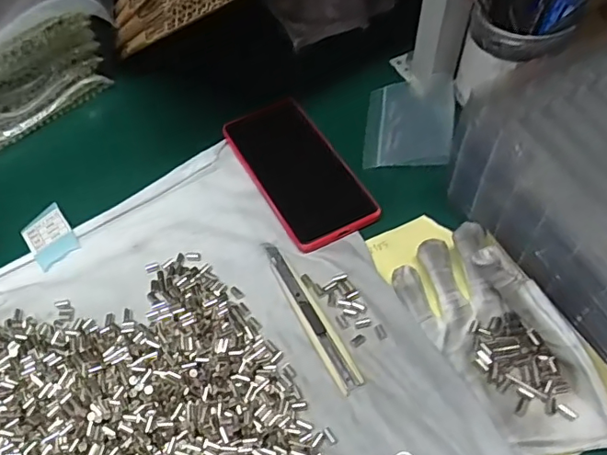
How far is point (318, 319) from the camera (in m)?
0.413
